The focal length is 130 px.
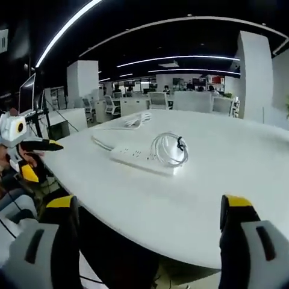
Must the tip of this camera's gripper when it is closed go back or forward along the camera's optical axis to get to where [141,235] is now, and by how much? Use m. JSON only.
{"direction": "forward", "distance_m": 0.031}

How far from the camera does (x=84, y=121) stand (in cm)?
214.5

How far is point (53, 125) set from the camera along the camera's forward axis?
1707 millimetres

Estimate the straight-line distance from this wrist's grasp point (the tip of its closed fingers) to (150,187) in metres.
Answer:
0.141

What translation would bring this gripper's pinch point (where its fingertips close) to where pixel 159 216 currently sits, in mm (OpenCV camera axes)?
(9, 69, 63)

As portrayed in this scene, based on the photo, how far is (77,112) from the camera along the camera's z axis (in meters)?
1.986

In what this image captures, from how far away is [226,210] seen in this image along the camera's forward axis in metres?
0.072

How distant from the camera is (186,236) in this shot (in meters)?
0.147

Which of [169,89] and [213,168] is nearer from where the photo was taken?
[213,168]

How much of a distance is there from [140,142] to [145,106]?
256.8cm

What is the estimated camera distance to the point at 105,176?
0.305 meters

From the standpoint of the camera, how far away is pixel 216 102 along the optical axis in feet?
6.659

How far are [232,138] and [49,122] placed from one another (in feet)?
6.311

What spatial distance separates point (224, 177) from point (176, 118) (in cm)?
62.4

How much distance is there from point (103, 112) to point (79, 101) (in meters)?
1.465

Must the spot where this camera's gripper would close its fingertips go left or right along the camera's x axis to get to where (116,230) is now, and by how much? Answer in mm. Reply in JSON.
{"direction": "left", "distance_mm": 65}

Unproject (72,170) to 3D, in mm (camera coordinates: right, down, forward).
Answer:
(-214, 77, 328)

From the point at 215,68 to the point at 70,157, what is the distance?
5.976 metres

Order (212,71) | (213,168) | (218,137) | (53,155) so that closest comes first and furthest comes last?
(213,168) < (53,155) < (218,137) < (212,71)

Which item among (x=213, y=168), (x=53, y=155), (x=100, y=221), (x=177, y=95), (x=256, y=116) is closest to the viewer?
(x=100, y=221)

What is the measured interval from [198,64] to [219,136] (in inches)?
214.58

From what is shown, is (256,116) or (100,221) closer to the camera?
(100,221)

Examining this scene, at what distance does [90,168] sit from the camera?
33.7 centimetres

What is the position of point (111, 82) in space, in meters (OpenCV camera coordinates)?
(-1.497, -2.745, 5.009)

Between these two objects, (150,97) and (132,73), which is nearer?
(150,97)

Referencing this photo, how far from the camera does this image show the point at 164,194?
240 mm

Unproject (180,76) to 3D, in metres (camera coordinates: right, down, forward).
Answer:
(1.503, -2.893, 4.718)
